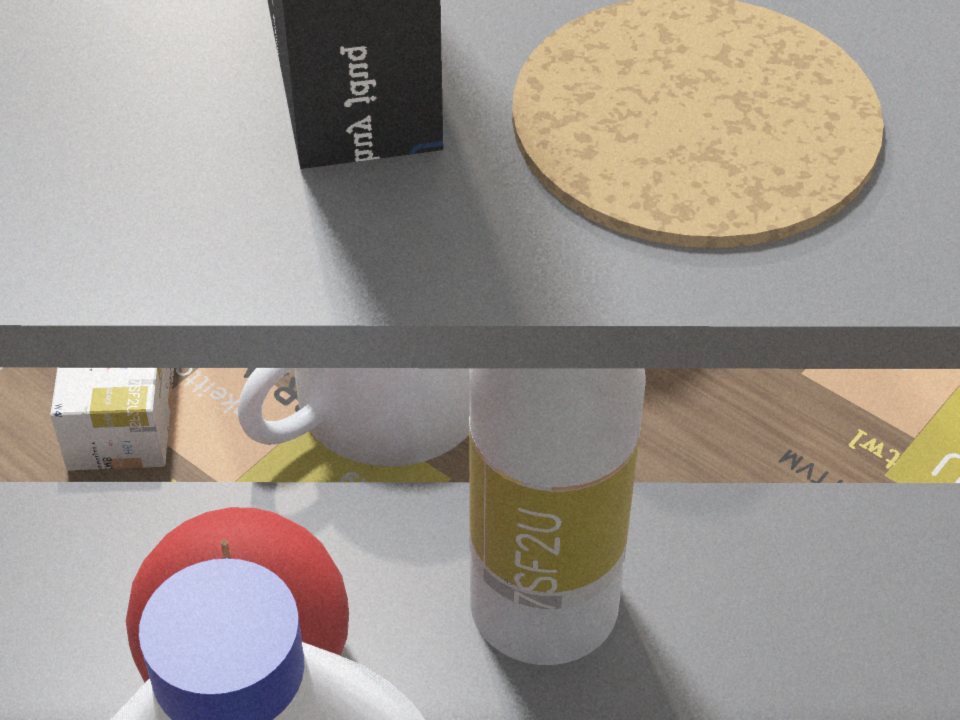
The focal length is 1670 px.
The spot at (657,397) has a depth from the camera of 760 millimeters.
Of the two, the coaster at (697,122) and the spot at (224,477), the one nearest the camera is the coaster at (697,122).
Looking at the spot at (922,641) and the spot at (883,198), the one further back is the spot at (922,641).
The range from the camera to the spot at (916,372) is 771 millimeters.
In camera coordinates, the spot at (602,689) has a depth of 643 millimeters.
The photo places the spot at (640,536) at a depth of 690 millimeters.
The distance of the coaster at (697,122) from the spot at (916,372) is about 371 millimeters.
